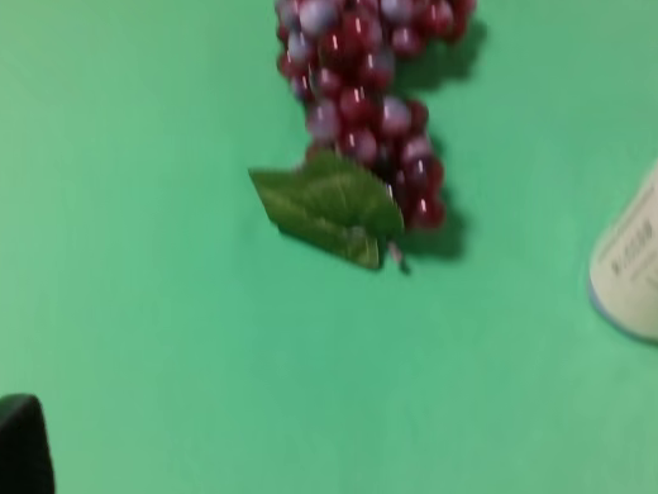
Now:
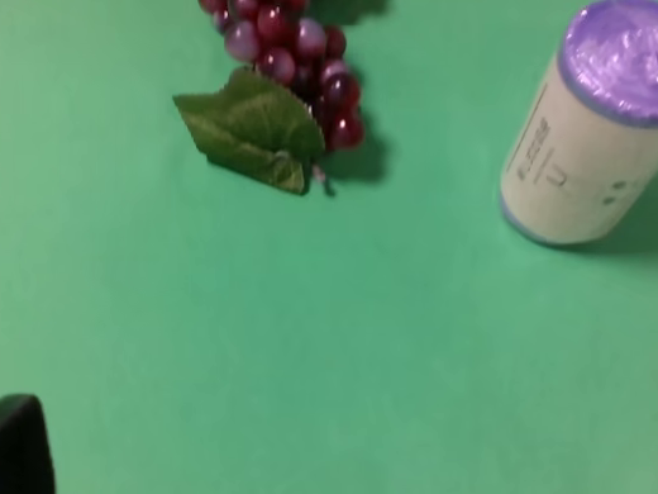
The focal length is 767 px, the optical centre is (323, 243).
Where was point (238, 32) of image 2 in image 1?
[320, 110]
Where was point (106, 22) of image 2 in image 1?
[183, 81]
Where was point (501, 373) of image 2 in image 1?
[587, 481]
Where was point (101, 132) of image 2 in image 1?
[175, 198]
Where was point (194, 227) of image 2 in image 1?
[266, 304]
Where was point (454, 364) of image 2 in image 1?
[537, 468]
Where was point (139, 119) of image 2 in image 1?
[213, 186]
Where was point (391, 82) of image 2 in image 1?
[472, 152]
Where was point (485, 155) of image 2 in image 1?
[571, 235]
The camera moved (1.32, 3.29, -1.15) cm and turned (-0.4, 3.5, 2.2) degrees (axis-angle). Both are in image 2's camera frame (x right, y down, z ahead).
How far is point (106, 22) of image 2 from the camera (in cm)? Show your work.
Same point in image 1: (183, 81)
Lens distortion: small
Without the rotation = (183, 81) rotated by (0.4, -3.5, -2.2) degrees = (127, 80)
Parallax in y = 80 − 22 = 58 px
Pixels from centre = 80 − 243 = -163 px
Depth = (focal length × move down − pixels from centre × move ahead) ÷ parallax = (767 × 3.29 − (-163) × (-1.15)) ÷ 58 = (2523.43 − 187.45) ÷ 58 = 2335.98 ÷ 58 = 40.3 cm
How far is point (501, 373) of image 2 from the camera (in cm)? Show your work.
Same point in image 1: (587, 481)
Lens distortion: small
Without the rotation = (587, 481) rotated by (0.4, -3.5, -2.2) degrees = (544, 461)
Parallax in y = 461 − 373 = 88 px
Pixels from centre = 461 − 243 = 218 px
Depth = (focal length × move down − pixels from centre × move ahead) ÷ parallax = (767 × 3.29 − 218 × (-1.15)) ÷ 88 = (2523.43 − (-250.7)) ÷ 88 = 2774.13 ÷ 88 = 31.5 cm
